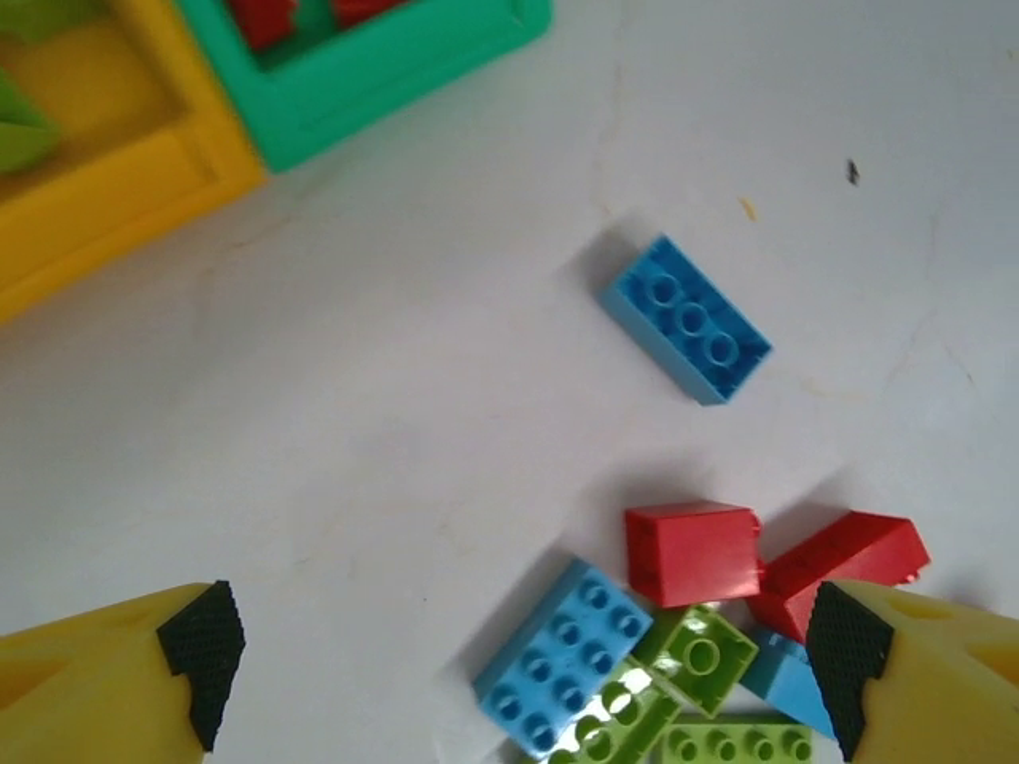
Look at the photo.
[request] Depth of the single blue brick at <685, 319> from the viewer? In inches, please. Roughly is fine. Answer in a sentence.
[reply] That's 10 in.
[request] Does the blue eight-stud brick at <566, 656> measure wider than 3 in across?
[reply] No
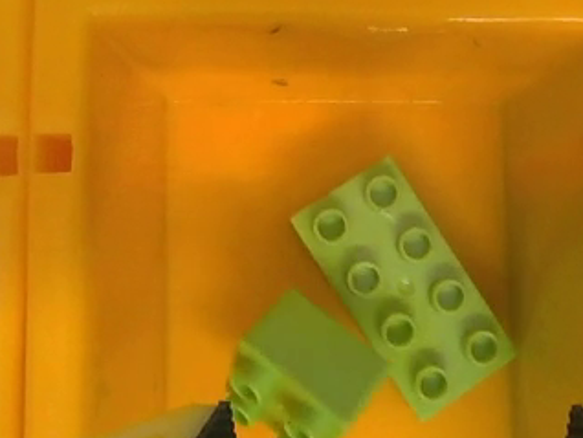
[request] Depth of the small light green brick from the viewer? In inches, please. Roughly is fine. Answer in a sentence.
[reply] That's 7 in.
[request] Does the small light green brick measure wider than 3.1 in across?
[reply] No
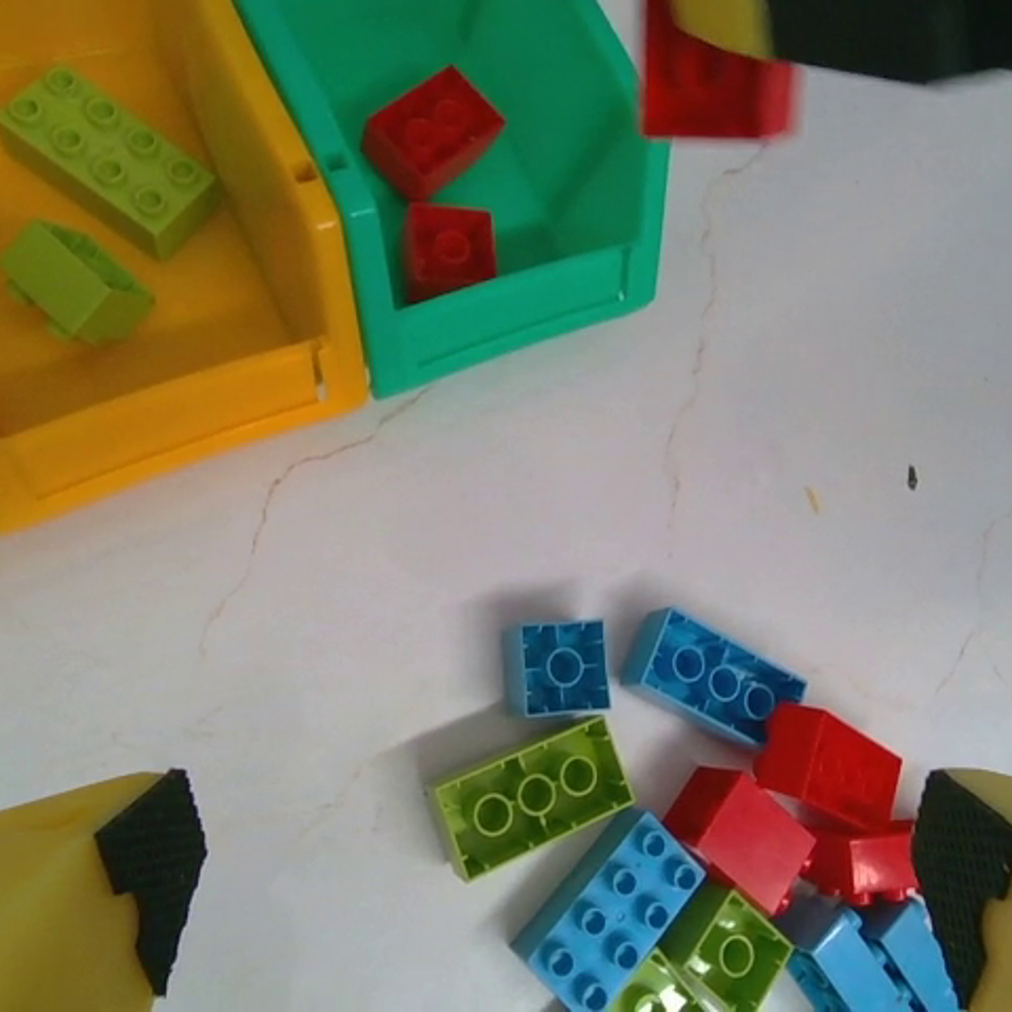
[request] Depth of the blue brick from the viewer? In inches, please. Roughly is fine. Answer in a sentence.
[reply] That's 11 in.
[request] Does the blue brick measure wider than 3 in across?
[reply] No
